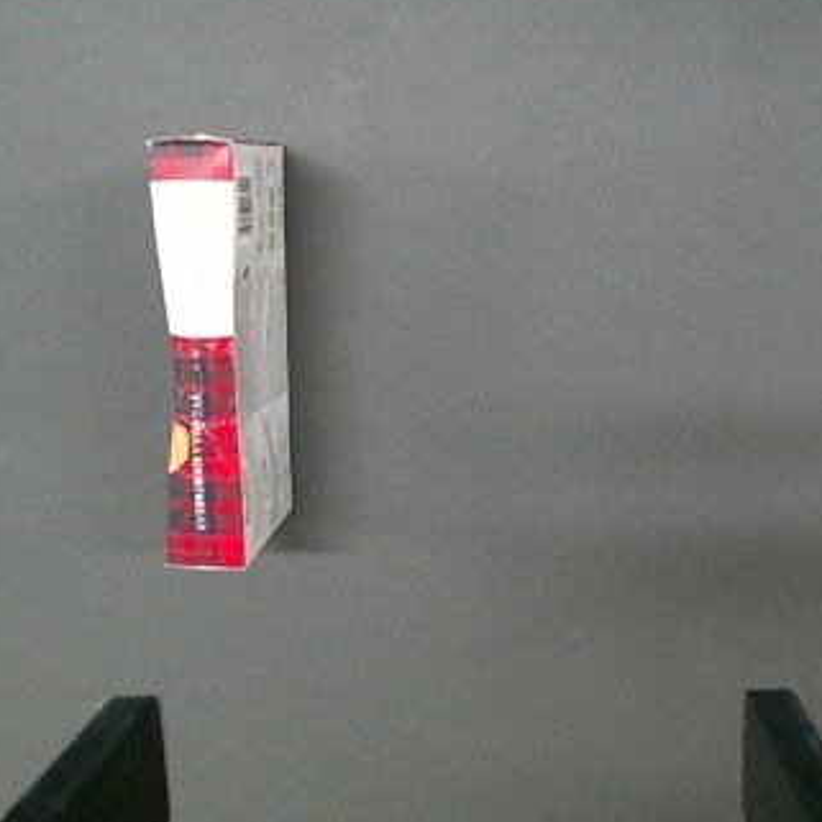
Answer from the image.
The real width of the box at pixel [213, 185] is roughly 6 cm.
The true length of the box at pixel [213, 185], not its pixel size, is 21 cm.
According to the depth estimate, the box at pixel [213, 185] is 43 cm from the camera.
